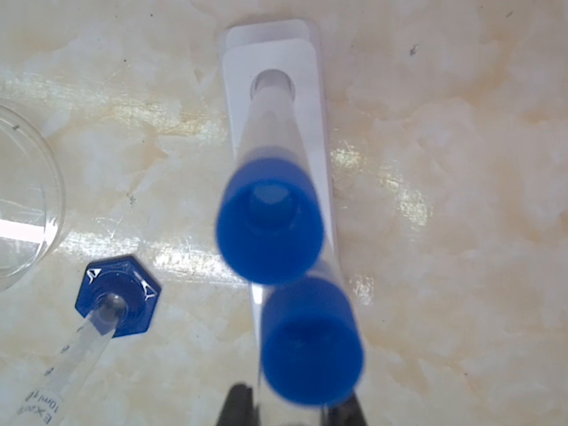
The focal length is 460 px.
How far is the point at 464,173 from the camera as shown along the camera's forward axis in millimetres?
233

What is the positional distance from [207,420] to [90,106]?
0.564 feet

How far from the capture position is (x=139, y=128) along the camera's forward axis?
0.731 ft

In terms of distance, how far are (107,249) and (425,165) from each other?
168mm

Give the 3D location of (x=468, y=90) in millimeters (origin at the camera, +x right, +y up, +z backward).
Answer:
(91, 58, -221)

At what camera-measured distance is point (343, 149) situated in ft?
0.75

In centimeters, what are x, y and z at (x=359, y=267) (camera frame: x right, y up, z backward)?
(4.0, -2.5, -24.7)

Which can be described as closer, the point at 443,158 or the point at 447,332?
the point at 443,158

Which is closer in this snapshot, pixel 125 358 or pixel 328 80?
pixel 328 80

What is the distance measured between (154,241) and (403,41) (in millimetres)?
156

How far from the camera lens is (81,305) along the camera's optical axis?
0.25 metres

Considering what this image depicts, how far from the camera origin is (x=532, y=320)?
0.26 meters

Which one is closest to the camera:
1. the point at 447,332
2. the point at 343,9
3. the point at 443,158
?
the point at 343,9

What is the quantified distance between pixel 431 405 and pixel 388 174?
0.13 metres

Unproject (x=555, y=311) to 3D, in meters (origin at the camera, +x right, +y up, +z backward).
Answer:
(0.147, -0.048, -0.257)

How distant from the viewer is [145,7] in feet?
0.68

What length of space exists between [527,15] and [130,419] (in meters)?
0.29

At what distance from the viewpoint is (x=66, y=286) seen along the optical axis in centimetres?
24.6

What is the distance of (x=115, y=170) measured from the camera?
0.751 feet

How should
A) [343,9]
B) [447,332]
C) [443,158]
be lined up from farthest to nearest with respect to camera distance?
[447,332], [443,158], [343,9]

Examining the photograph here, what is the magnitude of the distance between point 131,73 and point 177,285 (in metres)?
0.10

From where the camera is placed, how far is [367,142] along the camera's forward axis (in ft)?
0.74

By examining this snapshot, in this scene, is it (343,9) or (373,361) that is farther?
(373,361)
